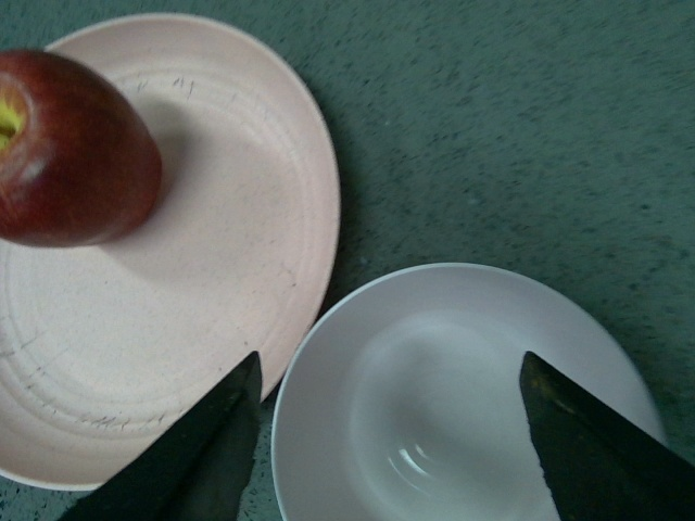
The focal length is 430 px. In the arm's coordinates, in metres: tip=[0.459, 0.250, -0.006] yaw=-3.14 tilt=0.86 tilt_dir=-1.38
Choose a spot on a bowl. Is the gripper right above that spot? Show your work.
Bowl: pixel (434, 403)
Where the gripper would land: (408, 382)
Error right in the image ≈ 0.011 m
Error up in the image ≈ -0.008 m
Image right, in the arm's axes = (cos(yaw), sin(yaw)) = (cos(-3.14), sin(-3.14)) = (-1.000, -0.002)
Image up, in the arm's axes = (-sin(yaw), cos(yaw)) = (0.002, -1.000)
Move = error right * image right + error up * image up = 0.011 * (-1.000, -0.002) + (-0.008) * (0.002, -1.000) = (-0.011, 0.008) m
Target = tip + move = (0.459, 0.250) + (-0.011, 0.008) = (0.448, 0.258) m
Length of the move = sqrt((-0.011)^2 + 0.008^2) = 0.014 m
Lined up (within 0.02 m)? 0.014 < 0.02, so yes
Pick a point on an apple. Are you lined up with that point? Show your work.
Apple: pixel (71, 152)
Where the gripper would land: (408, 382)
Error right in the image ≈ -0.118 m
Error up in the image ≈ 0.079 m
Image right, in the arm's axes = (cos(yaw), sin(yaw)) = (cos(-3.14), sin(-3.14)) = (-1.000, -0.002)
Image up, in the arm's axes = (-sin(yaw), cos(yaw)) = (0.002, -1.000)
Move = error right * image right + error up * image up = -0.118 * (-1.000, -0.002) + 0.079 * (0.002, -1.000) = (0.118, -0.079) m
Target = tip + move = (0.459, 0.250) + (0.118, -0.079) = (0.577, 0.171) m
Length of the move = sqrt(0.118^2 + (-0.079)^2) = 0.142 m
Lined up (within 0.02 m)? 0.142 >= 0.02, so no
